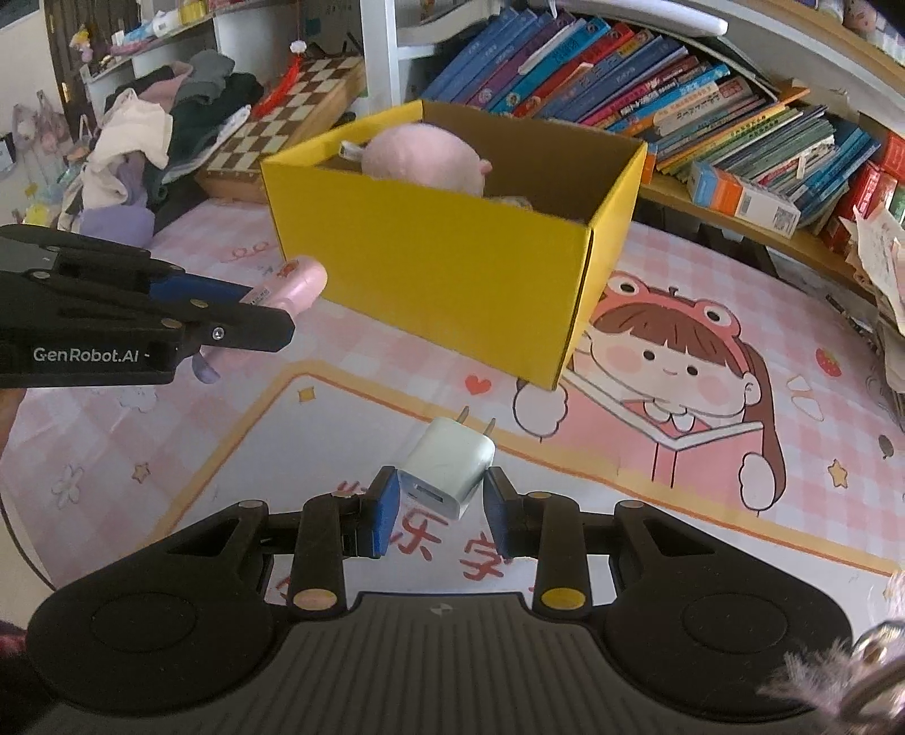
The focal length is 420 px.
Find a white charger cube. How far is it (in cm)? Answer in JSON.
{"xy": [441, 473], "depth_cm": 13.4}
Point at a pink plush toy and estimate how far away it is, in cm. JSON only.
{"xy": [422, 154], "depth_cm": 26.9}
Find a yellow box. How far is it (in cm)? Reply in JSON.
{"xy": [501, 284], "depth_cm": 22.9}
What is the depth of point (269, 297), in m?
0.17
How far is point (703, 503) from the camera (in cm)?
20.9
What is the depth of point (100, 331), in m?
0.09
